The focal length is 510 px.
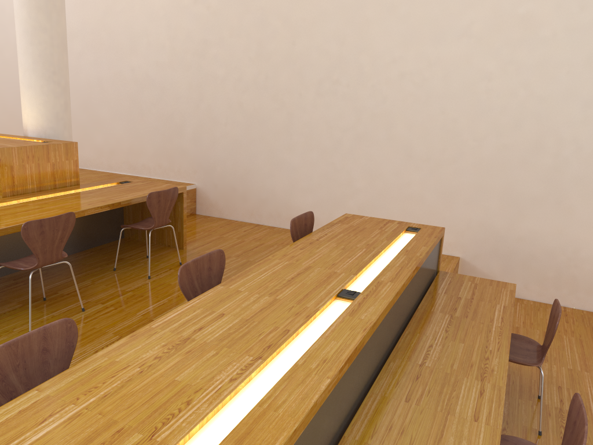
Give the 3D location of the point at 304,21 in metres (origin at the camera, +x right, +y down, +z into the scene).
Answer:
(0.09, -2.07, 5.29)

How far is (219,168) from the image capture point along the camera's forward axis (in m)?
6.08

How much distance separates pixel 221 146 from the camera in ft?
19.7

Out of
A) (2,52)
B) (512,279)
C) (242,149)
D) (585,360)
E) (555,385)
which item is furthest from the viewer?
(2,52)

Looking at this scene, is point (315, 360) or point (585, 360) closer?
point (315, 360)

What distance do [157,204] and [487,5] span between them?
3.37 meters

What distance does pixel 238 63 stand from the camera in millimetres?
5702

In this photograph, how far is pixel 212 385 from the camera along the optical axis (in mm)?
1569

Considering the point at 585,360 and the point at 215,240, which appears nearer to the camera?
the point at 585,360

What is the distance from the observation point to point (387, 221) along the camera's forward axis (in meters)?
3.81

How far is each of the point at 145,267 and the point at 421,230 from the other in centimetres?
231

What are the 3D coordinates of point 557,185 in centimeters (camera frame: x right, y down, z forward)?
(235, -33, 463)

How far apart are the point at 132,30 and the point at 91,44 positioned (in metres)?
0.68

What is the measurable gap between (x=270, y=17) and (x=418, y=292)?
364 centimetres

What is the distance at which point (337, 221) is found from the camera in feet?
12.3

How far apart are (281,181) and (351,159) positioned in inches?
34.0

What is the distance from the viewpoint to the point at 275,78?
5.55 m

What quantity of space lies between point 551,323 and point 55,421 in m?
2.71

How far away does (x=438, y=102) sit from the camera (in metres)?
4.91

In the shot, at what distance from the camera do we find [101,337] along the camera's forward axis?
10.2 feet

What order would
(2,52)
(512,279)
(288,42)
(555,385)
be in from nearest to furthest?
(555,385)
(512,279)
(288,42)
(2,52)

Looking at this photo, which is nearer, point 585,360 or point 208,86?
point 585,360

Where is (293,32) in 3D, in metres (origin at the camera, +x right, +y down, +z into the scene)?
(-0.03, -1.98, 5.36)
